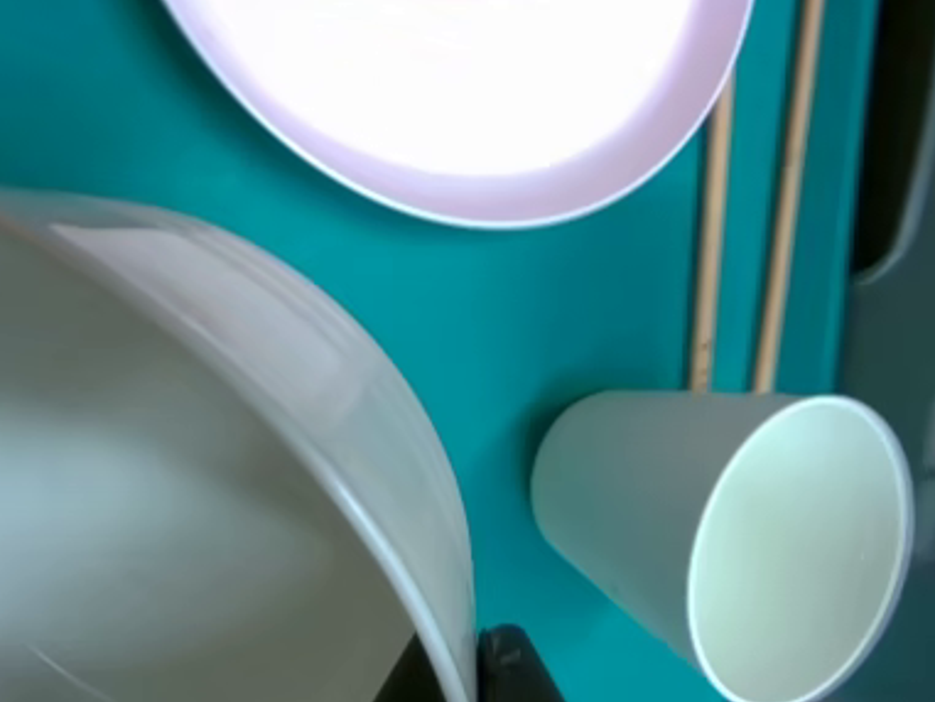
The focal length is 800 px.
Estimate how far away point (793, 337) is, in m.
0.295
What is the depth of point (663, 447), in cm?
20.0
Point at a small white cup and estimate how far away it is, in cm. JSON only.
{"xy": [703, 462], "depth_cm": 18.4}
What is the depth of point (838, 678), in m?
0.202
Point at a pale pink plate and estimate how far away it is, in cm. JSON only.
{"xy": [484, 67], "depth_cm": 22.7}
